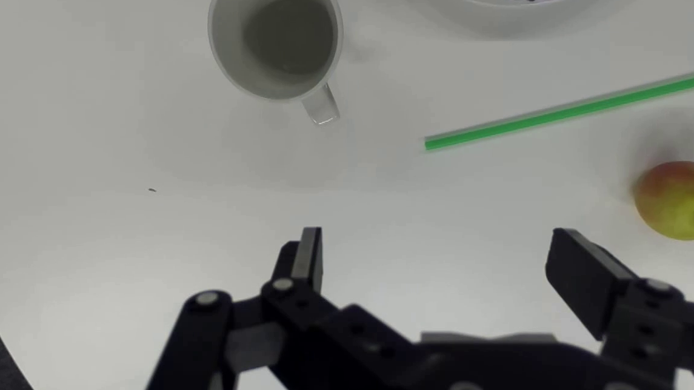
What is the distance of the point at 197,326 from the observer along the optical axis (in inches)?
3.87

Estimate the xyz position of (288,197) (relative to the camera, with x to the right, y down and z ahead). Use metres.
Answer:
(-0.058, 0.002, 0.417)

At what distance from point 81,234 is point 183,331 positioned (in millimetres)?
428

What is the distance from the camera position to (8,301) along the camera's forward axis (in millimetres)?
483

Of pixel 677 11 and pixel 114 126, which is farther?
pixel 114 126

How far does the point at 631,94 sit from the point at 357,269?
0.302 meters

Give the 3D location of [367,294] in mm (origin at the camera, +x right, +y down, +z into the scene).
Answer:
(22, 107, 448)

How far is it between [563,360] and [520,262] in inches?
14.58

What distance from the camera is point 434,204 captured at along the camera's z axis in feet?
1.342

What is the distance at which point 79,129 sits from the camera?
16.03 inches

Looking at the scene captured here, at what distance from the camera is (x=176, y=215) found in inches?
17.01

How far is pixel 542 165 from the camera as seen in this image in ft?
1.274

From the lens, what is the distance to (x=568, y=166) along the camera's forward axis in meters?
0.386

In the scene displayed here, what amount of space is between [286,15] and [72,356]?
0.472 m

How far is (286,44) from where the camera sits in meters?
0.349

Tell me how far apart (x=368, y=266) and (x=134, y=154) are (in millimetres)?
261

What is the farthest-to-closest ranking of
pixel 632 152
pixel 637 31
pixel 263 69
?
1. pixel 632 152
2. pixel 637 31
3. pixel 263 69

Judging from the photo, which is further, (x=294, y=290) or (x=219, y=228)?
(x=219, y=228)

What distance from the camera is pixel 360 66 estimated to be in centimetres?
37.0

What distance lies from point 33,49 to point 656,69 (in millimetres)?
556

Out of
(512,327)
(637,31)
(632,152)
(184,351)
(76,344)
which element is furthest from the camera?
(76,344)

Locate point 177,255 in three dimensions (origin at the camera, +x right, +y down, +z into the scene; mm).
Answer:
(-182, 65, 448)

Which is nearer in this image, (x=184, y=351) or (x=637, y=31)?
(x=184, y=351)
